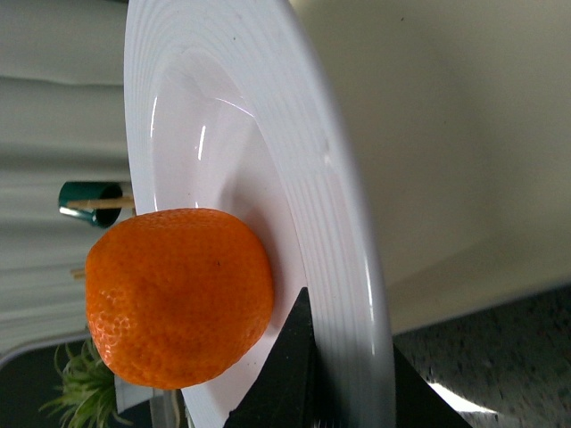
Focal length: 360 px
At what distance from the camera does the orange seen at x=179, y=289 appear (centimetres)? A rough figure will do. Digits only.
12
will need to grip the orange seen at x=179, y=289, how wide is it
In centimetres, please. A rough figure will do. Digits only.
7
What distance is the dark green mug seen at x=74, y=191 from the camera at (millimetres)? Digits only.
492
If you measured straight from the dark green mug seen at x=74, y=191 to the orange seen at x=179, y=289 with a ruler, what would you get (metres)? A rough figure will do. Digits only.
0.46
